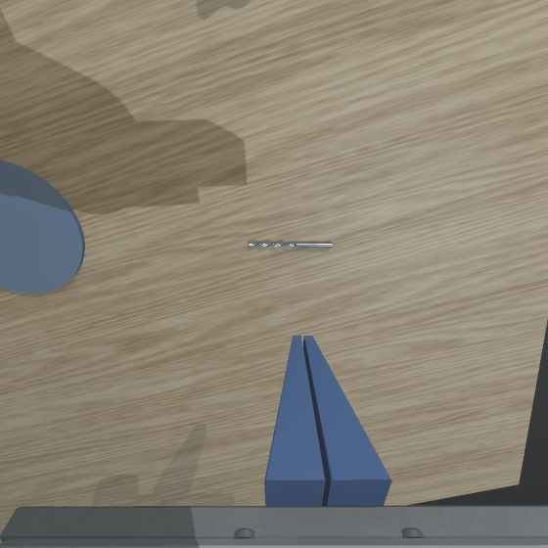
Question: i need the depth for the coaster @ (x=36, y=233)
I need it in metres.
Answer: Approx. 0.22 m.

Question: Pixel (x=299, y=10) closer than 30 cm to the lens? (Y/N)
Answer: Y.

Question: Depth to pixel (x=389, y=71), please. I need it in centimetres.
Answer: Approx. 18 cm.

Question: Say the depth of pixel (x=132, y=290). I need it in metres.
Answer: Approx. 0.25 m.

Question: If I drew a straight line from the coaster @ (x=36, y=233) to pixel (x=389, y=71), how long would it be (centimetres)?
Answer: Approx. 25 cm.

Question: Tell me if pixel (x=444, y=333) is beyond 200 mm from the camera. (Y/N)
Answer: Y.

